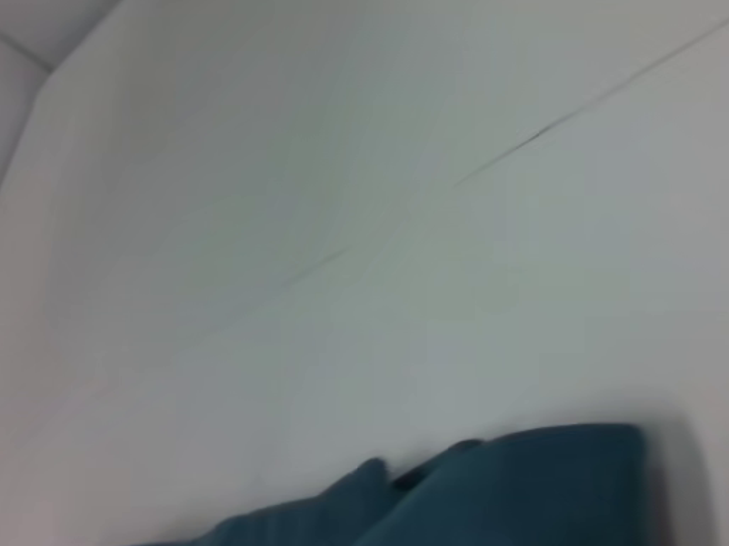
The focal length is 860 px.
which of the spot at x=16, y=217 and the spot at x=570, y=446 does the camera see from farther away

spot at x=16, y=217

Quick one: depth of the spot at x=285, y=339, in millimetres? Just the number.

409

Using depth, how far is the spot at x=404, y=444 from the spot at x=524, y=85, in millimetres? Just the number.

161

